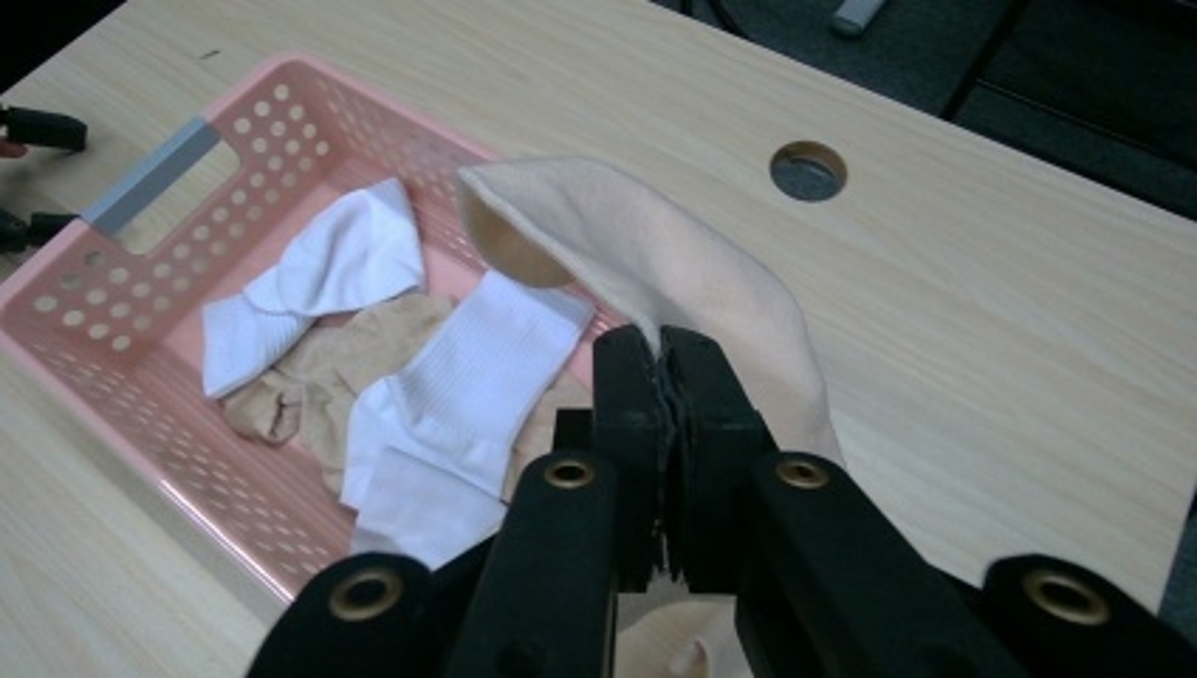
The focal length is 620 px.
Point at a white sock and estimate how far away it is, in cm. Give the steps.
Pixel: (351, 264)
Opposite edges: (207, 338), (414, 222)
Span in pixels = sqrt((414 - 207)**2 + (338 - 222)**2) = 237 px
True span ~ 13.7 cm
Distance from the camera = focal length * true span / span in pixels = 620 * 13.7 / 237 = 35.8 cm
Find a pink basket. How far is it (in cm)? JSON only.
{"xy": [103, 303], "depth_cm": 32.9}
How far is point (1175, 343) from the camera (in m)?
0.34
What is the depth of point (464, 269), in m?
0.38
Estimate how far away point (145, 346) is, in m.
0.36
